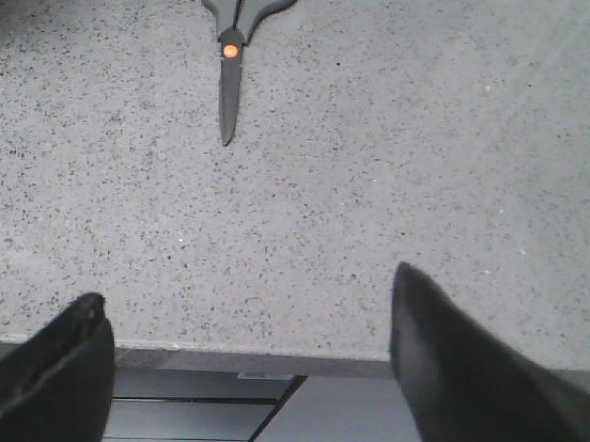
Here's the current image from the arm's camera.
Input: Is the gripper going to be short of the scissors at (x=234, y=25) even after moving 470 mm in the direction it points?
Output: No
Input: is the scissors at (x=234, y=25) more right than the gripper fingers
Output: No
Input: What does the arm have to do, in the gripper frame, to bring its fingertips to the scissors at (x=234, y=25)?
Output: Left by 13 mm, then up by 43 mm, then forward by 311 mm
